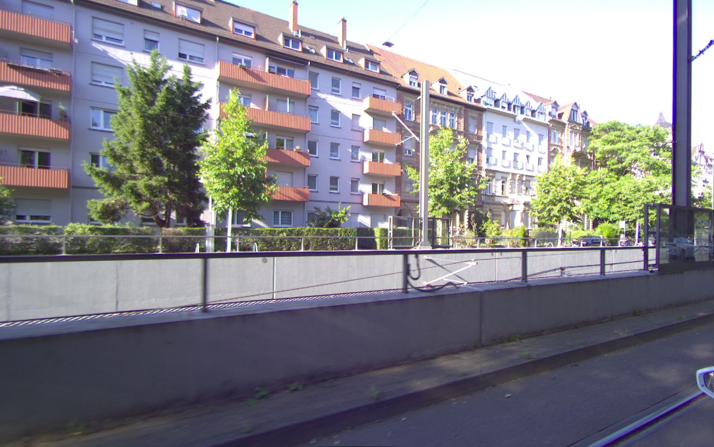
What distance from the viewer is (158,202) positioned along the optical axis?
81.8 ft

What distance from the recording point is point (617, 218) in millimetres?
43196

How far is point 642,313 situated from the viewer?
599 centimetres

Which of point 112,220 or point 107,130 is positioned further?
point 107,130

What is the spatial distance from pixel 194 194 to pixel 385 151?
1910 cm

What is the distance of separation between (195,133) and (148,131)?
94.5 inches

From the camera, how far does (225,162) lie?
1841 cm

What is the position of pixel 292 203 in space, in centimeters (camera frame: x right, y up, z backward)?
(-570, 189, -3112)

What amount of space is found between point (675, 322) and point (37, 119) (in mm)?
30013

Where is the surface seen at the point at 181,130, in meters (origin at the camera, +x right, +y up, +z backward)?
(-10.45, 5.36, -21.44)

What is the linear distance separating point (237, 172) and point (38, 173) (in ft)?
43.1

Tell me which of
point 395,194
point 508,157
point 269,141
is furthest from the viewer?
point 508,157

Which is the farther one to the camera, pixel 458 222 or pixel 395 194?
pixel 458 222

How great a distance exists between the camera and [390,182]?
36.3 meters

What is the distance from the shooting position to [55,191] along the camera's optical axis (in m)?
23.1

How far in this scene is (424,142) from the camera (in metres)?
14.2

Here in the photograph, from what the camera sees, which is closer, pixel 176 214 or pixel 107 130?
pixel 107 130

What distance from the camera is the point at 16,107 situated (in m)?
22.3

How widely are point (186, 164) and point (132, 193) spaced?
3.40 m

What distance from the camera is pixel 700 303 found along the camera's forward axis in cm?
691

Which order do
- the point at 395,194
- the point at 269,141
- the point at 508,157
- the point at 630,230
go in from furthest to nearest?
the point at 630,230, the point at 508,157, the point at 395,194, the point at 269,141

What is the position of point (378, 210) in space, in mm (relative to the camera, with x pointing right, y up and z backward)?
(1820, 1499, -35746)

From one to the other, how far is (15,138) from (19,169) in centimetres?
220
